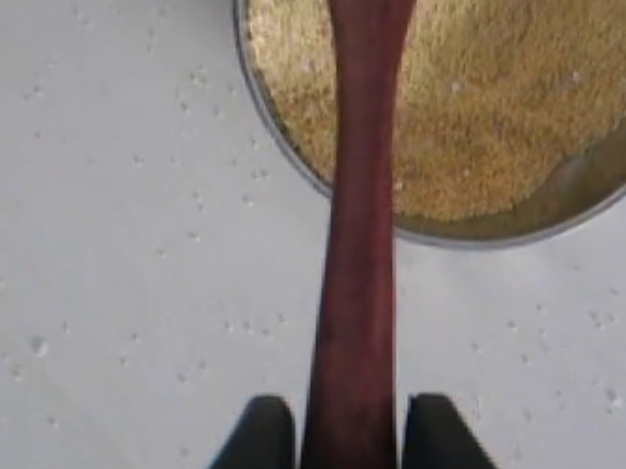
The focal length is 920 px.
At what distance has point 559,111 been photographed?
29.2 cm

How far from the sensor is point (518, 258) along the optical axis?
32.9cm

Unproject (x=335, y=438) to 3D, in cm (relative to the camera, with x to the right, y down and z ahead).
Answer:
(0.2, 2.2, 10.1)

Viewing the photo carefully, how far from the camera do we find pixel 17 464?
329 millimetres

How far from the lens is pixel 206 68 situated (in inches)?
12.68

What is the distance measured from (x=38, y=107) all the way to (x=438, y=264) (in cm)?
15.0

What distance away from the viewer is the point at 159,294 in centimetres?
32.7

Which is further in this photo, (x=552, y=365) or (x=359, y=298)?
(x=552, y=365)

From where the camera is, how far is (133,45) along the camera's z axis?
0.32m

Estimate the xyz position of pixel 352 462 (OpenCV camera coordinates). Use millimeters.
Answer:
(4, 25, 100)

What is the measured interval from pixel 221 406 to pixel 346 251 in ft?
0.75

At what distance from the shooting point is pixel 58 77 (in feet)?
1.05

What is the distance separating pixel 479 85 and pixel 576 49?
0.03 metres

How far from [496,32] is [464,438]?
21.3 centimetres

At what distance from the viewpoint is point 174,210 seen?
12.79 inches

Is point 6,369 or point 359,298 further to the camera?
point 6,369

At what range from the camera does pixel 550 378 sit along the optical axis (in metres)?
0.33

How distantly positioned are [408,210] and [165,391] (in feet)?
0.37

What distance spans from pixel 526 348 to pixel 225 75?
0.14 metres

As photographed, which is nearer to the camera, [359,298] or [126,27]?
[359,298]

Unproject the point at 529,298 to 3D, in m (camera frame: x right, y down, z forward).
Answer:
(0.078, 0.023, 0.330)
